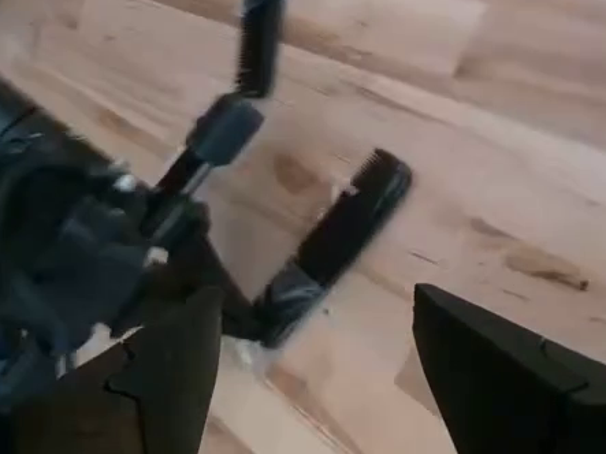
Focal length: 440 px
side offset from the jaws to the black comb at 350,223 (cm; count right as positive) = 2.5
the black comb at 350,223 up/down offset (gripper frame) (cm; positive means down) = 2.4
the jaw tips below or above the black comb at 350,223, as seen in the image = below
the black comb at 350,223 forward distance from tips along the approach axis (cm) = 11.8
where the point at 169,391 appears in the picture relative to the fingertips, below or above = below
